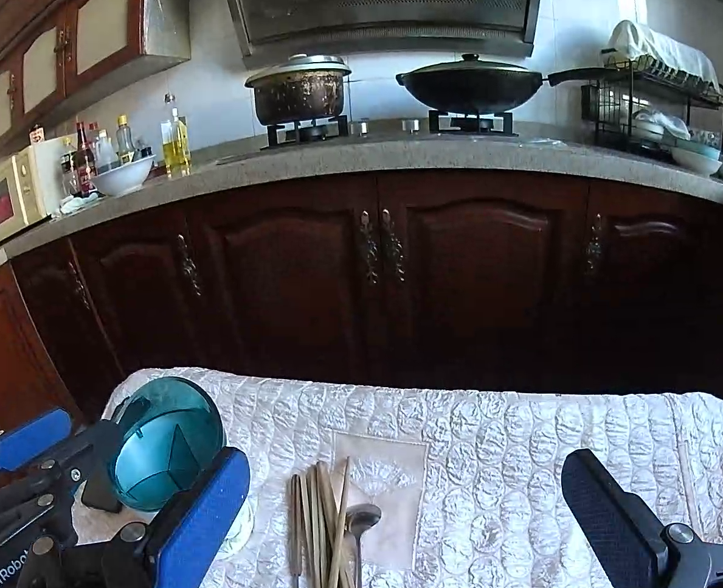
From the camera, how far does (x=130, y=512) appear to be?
32.0 centimetres

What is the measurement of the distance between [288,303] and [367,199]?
0.915ft

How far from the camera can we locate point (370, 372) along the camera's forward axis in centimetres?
84.4

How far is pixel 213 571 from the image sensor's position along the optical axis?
0.262m

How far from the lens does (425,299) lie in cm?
74.5

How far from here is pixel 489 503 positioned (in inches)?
11.91

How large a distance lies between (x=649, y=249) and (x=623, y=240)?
0.077 m

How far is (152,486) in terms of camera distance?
0.867 feet

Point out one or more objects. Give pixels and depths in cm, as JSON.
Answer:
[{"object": "spoon", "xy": [363, 529], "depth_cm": 29.7}, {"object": "holder", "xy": [168, 450], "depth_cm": 30.3}, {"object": "chopsticks", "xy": [329, 548], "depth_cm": 28.2}, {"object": "desk", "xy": [538, 472], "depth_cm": 30.9}]

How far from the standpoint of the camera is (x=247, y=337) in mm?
843

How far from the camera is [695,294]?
2.075 feet

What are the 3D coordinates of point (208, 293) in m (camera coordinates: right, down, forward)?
(-0.343, -0.010, 0.797)

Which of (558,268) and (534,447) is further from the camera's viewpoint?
(558,268)

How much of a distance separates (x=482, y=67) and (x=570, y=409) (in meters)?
0.690

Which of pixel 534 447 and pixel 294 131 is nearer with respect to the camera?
pixel 534 447

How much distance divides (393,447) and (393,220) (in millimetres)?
436

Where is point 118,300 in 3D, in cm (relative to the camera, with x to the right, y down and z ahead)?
(-63.6, -0.6, 83.5)
